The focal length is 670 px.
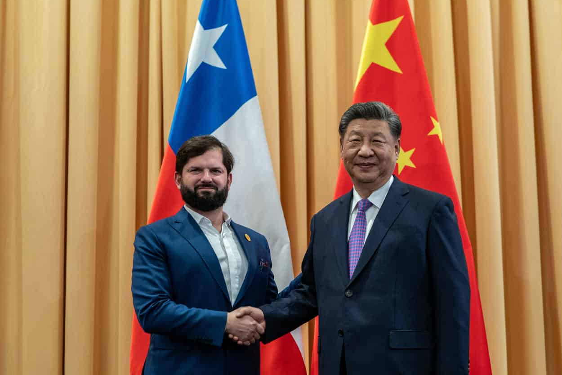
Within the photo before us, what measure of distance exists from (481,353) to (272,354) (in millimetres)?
830

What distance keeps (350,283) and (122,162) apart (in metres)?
1.66

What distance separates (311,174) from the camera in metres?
3.27

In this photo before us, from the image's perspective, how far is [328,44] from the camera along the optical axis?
10.9 ft

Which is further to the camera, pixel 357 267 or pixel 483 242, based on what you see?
pixel 483 242

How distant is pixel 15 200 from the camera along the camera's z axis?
10.6 ft

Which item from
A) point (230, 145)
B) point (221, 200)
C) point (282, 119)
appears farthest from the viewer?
point (282, 119)

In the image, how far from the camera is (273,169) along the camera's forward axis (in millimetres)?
3039

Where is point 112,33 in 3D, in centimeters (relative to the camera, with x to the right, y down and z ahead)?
(-84, -77, 339)

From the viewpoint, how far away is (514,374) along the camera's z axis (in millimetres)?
3092

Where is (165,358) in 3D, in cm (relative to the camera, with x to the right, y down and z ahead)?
(-35, 51, 201)

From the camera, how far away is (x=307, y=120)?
330cm

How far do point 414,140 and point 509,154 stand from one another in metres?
0.74

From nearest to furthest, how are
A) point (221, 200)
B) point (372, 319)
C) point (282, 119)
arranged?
point (372, 319), point (221, 200), point (282, 119)

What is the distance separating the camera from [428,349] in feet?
5.90

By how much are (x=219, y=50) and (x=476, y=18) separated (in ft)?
4.15

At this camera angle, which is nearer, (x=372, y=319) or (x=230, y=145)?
(x=372, y=319)

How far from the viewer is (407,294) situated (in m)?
1.83

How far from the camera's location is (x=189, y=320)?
1939mm

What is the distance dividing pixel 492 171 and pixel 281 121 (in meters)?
1.04

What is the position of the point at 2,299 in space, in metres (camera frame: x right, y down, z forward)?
(-1.31, 0.53, 3.19)

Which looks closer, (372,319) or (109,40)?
(372,319)

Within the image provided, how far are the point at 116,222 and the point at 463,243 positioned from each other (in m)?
1.65
